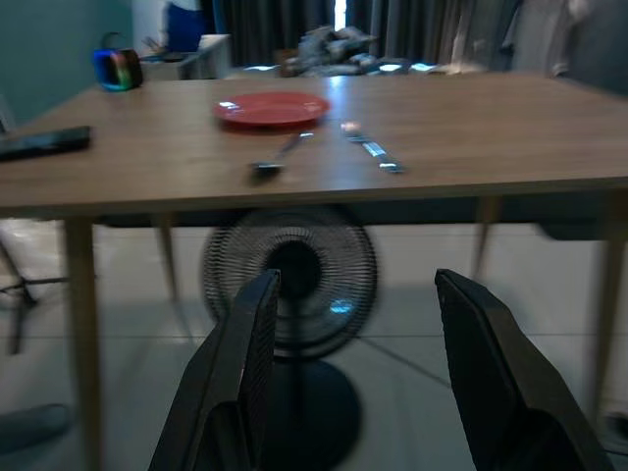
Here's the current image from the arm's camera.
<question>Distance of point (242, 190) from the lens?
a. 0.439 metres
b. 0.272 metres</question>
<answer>a</answer>
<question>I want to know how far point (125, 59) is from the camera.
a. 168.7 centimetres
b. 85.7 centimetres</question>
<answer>b</answer>
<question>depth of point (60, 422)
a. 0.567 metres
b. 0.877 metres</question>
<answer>b</answer>
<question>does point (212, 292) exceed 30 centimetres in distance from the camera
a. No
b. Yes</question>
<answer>b</answer>
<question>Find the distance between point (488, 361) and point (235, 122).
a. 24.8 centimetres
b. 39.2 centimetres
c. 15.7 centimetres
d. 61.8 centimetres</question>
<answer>d</answer>
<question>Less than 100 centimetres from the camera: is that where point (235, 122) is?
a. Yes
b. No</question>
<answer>a</answer>
